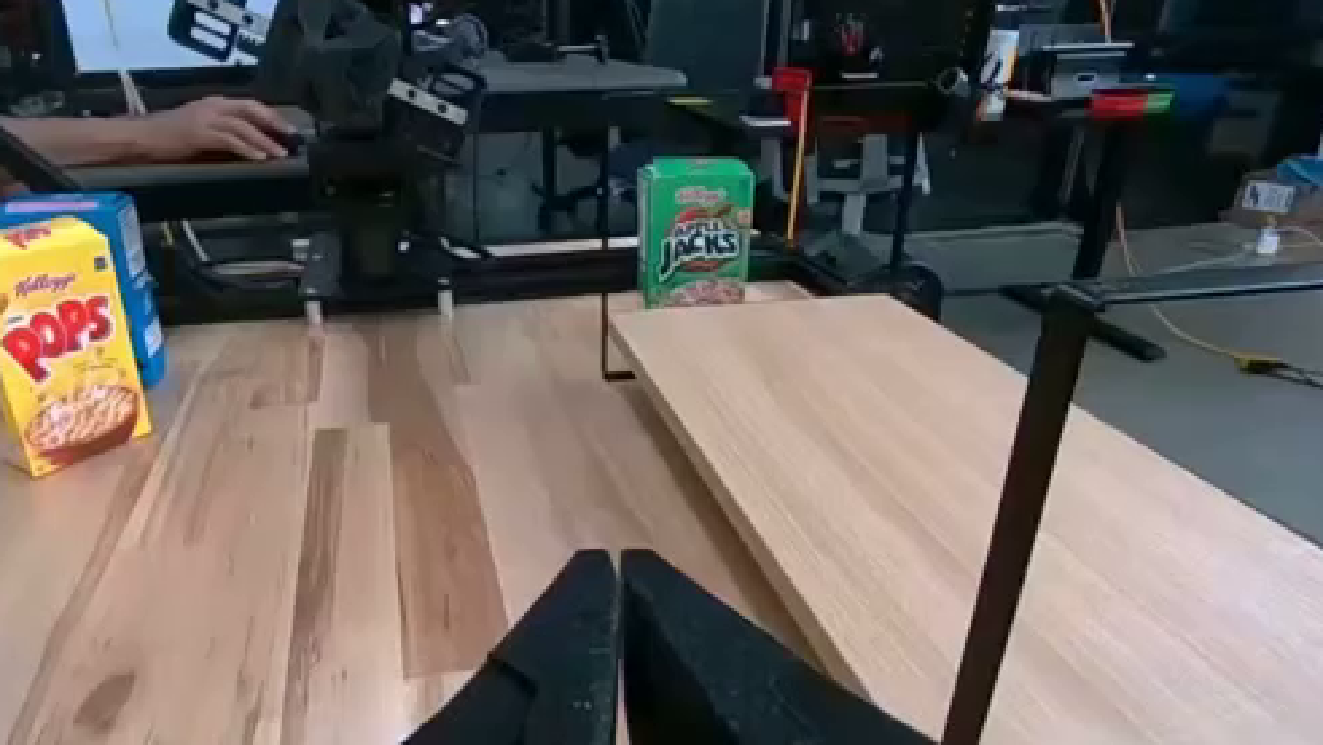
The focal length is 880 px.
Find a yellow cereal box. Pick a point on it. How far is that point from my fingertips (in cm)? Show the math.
Where the fingertips would meet: at (624, 583), depth ≈ 10.9 cm
Yellow cereal box: at (25, 275), depth ≈ 44.6 cm
Forward = object depth - fingertip depth = 44.6 - 10.9 = 33.7 cm
Right of the fingertips ≈ -27.5 cm
Down from the fingertips ≈ -10.0 cm
Total distance = sqrt(forward^2 + right^2 + down^2) = sqrt(33.7^2 + (-27.5)^2 + (-10.0)^2) = 44.6 cm
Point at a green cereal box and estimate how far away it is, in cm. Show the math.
Location: (695, 189)
Edges: (641, 232), (748, 232)
Apparent size = 748 - 641 = 107 px
True size ≈ 7.7 cm
Depth = focal length * true size / apparent size = 880 * 7.7 / 107 = 63.3 cm
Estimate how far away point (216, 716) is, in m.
0.317
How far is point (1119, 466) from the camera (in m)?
0.373
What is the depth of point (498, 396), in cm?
57.1
